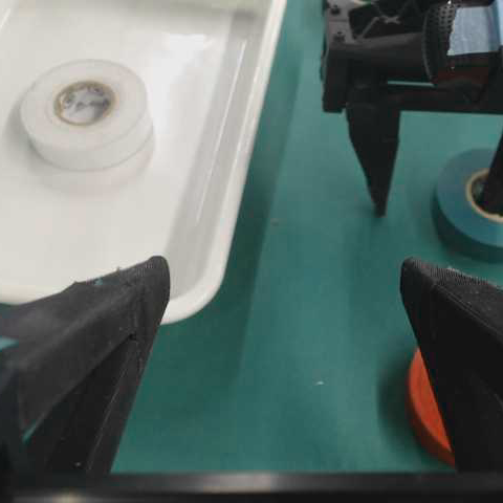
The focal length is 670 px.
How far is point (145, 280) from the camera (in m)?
0.145
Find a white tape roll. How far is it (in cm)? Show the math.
Position in the image: (85, 114)
Edge pixels: (25, 126), (146, 105)
Size in the image = √((146 − 25)² + (126 − 105)²) = 123 px
Real size ≈ 7.3 cm
Depth = focal length × real size ÷ size in the image = 670 × 7.3 ÷ 123 = 39.8 cm
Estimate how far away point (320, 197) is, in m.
0.404
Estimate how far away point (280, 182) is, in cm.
40.9
